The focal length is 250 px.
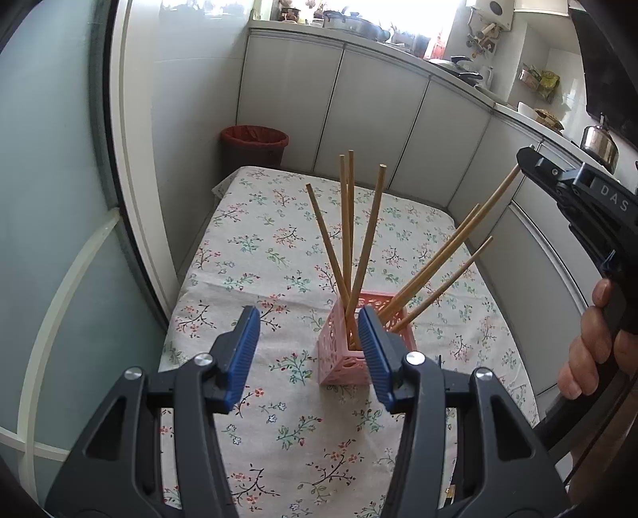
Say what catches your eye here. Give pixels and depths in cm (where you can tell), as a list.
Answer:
- pink lattice holder (333, 346)
- floral tablecloth (279, 247): 40.2 cm
- red waste bin (255, 145): 75.5 cm
- kettle (600, 141)

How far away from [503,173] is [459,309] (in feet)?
2.835

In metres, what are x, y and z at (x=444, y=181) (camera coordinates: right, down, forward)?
(0.729, -0.370, 1.137)

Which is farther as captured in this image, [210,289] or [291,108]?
[291,108]

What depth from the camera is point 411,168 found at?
110.2 cm

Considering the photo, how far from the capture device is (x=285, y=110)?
3.052ft

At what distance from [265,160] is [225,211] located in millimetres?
457

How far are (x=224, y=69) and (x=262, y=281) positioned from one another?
2.469 ft

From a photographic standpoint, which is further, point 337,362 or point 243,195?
point 243,195

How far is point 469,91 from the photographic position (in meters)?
0.770

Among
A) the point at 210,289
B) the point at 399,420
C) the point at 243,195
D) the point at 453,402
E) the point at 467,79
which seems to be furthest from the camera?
the point at 467,79

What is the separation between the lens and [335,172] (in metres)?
1.142

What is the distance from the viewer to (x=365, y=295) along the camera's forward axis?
245 millimetres

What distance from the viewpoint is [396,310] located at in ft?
0.774

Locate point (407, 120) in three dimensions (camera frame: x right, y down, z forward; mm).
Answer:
(449, -590, 930)

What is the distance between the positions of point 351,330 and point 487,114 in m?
1.298

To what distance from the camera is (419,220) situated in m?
0.567

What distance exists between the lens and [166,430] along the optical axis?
0.167 m
